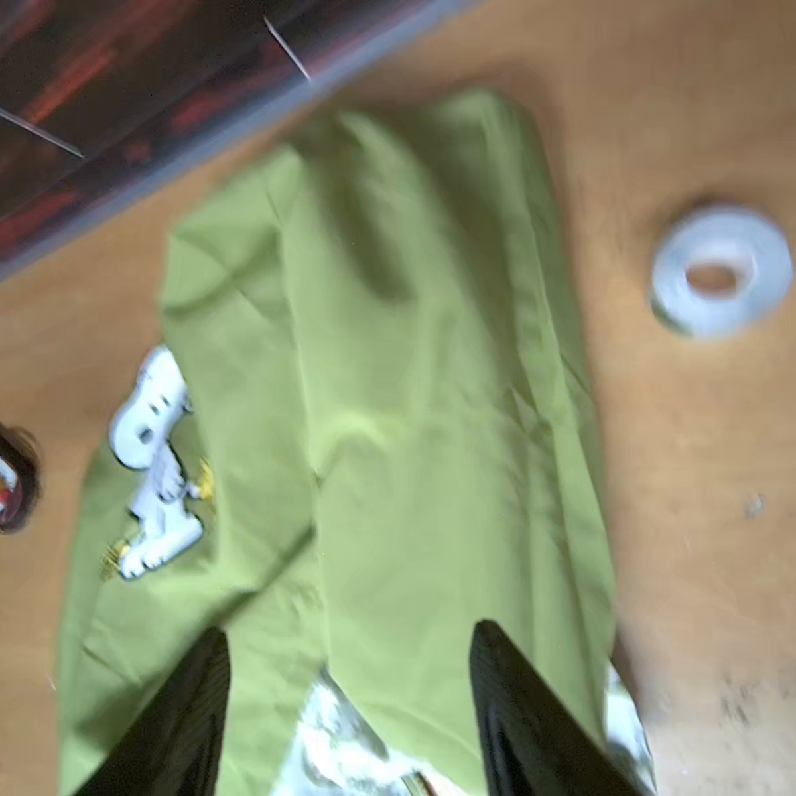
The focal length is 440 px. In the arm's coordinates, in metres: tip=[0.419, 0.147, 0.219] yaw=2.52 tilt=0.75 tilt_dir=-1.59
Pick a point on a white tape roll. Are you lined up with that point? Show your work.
White tape roll: at (727, 236)
Going straight down, the gripper lands at: (471, 540)
Offset right in the image ≈ 0.118 m
Offset up in the image ≈ 0.135 m
Image right, in the arm's axes = (cos(yaw), sin(yaw)) = (cos(2.52), sin(2.52)) = (-0.813, 0.582)
Image up, in the arm's axes = (-sin(yaw), cos(yaw)) = (-0.582, -0.813)
Move = offset right * image right + offset up * image up = 0.118 * (-0.813, 0.582) + 0.135 * (-0.582, -0.813) = (-0.175, -0.041) m
Goal = tip + move = (0.419, 0.147) + (-0.175, -0.041) = (0.244, 0.106) m
Length of the move = sqrt((-0.175)^2 + (-0.041)^2) = 0.180 m
Lined up (within 0.02 m)? 0.180 >= 0.02, so no
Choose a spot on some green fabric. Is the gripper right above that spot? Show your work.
Green fabric: at (373, 319)
Going straight down, the gripper lands at: (471, 540)
Offset right in the image ≈ -0.045 m
Offset up in the image ≈ 0.106 m
Image right, in the arm's axes = (cos(yaw), sin(yaw)) = (cos(2.52), sin(2.52)) = (-0.813, 0.582)
Image up, in the arm's axes = (-sin(yaw), cos(yaw)) = (-0.582, -0.813)
Move = offset right * image right + offset up * image up = -0.045 * (-0.813, 0.582) + 0.106 * (-0.582, -0.813) = (-0.025, -0.112) m
Goal = tip + move = (0.419, 0.147) + (-0.025, -0.112) = (0.394, 0.035) m
Length of the move = sqrt((-0.025)^2 + (-0.112)^2) = 0.115 m
Lined up (within 0.02 m)? 0.115 >= 0.02, so no
